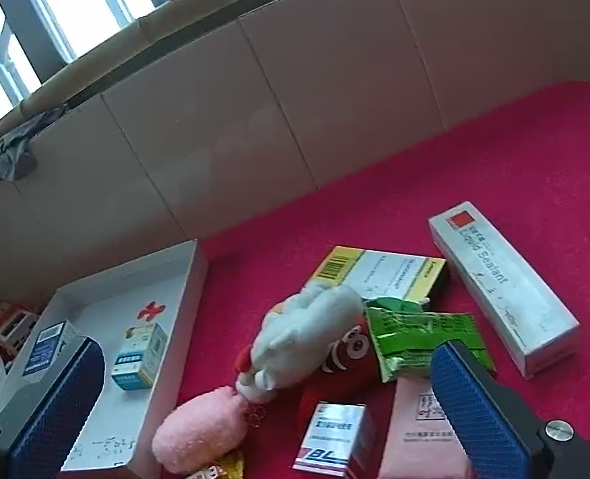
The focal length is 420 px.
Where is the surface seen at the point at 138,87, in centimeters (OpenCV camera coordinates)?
(-19.4, -19.0, 46.7)

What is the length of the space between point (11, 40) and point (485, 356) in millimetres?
867

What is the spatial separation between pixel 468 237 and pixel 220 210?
0.347 m

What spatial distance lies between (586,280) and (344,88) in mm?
363

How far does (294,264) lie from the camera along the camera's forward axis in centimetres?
44.3

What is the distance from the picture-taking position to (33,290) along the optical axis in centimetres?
59.7

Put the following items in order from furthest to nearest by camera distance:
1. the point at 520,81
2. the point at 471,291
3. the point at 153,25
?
the point at 520,81 > the point at 153,25 > the point at 471,291

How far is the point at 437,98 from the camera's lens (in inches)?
20.23

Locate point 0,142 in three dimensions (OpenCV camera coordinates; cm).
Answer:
(-42.6, -13.8, 48.0)

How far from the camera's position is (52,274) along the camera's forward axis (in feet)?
1.923

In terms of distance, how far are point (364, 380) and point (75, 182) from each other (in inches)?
18.37

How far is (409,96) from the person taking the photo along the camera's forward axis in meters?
0.509

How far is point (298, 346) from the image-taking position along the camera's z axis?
0.842 feet

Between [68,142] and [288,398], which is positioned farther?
[68,142]

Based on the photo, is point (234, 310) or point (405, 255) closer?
point (405, 255)

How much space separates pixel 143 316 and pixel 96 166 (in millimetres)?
215

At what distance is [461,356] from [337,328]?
16.0cm

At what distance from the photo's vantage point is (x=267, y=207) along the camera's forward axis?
0.568m

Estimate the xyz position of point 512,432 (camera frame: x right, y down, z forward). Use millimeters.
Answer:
(45, 39, 70)

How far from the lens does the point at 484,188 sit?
40.3 cm

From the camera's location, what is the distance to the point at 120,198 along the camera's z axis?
0.538 metres

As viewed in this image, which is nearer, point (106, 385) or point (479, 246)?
point (479, 246)

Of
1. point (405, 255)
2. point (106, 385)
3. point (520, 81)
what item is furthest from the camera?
point (520, 81)
